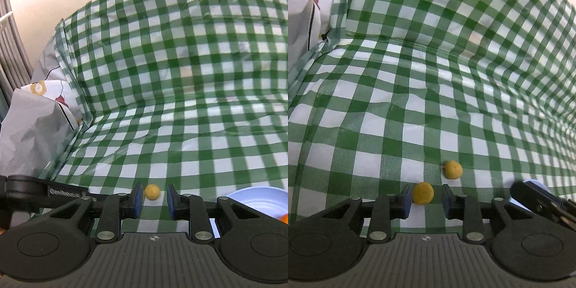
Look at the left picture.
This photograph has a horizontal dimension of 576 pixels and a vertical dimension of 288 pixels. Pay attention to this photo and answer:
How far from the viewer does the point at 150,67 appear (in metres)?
0.448

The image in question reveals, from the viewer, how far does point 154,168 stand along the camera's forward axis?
31.9cm

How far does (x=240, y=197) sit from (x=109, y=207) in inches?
7.78

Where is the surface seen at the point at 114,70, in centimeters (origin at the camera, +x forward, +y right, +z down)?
(47.0, -9.1, -22.7)

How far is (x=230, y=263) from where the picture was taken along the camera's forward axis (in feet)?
0.118

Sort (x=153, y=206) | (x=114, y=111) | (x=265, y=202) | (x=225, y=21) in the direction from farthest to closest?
(x=114, y=111)
(x=225, y=21)
(x=153, y=206)
(x=265, y=202)

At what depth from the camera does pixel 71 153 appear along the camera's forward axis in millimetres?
440

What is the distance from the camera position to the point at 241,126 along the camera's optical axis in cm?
32.4

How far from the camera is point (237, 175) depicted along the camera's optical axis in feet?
0.802

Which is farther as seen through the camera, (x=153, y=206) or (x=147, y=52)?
(x=147, y=52)

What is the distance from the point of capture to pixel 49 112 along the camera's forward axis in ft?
1.323

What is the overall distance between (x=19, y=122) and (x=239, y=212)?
468 mm

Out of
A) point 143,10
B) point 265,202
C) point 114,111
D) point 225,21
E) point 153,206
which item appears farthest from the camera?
point 114,111

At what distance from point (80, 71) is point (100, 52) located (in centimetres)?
9.5

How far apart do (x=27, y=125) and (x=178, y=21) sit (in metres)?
0.482

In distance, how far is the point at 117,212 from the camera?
7.7 cm

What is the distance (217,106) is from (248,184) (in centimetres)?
23.8

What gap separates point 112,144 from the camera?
409mm

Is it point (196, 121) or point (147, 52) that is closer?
point (196, 121)

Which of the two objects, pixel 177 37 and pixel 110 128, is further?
pixel 110 128

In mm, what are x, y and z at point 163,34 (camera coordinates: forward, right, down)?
(380, 48, -301)

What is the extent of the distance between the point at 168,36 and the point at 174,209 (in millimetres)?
441

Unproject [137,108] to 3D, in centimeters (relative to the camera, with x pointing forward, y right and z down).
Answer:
(51.8, -2.1, -11.3)
